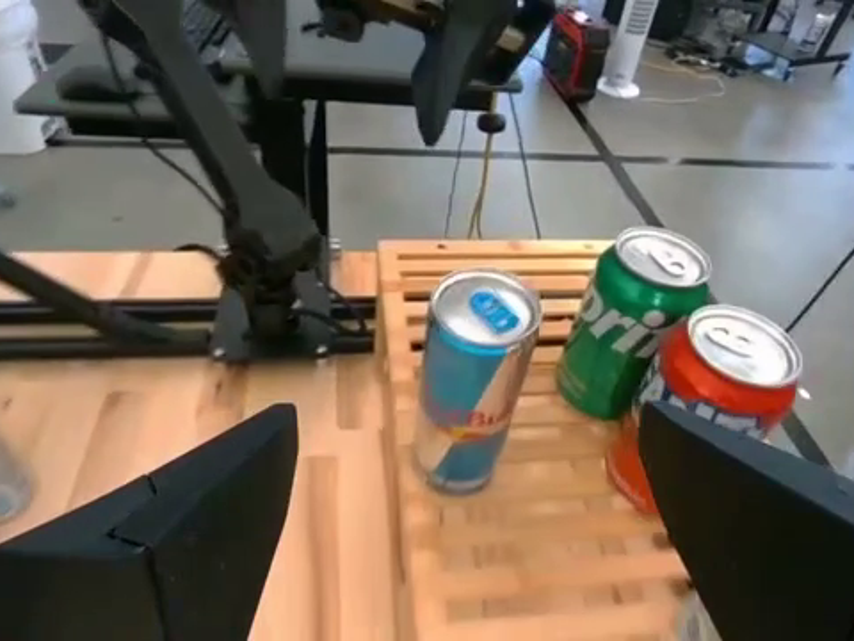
Operator: If I'm looking through this camera, how far away is the blue-and-silver can at 475,383? Measure in meters. Answer in JSON.
Robot: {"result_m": 0.267}
Operator: If I'm looking through this camera, how far away is the red can at 710,401? Measure in meters. Answer in JSON.
Robot: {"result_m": 0.268}
Operator: If I'm looking through this camera, how far away is the green can at 630,330? Measure in meters. Answer in JSON.
Robot: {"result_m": 0.326}
Operator: How wide is the blue-and-silver can at 475,383, for grasping purposes? Measure in meters. Answer in JSON.
Robot: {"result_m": 0.049}
Operator: How far would I have to move to get from the green can at 630,330 to the red can at 710,401 in a straight line? Measure in meters. Answer in JSON.
Robot: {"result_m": 0.068}
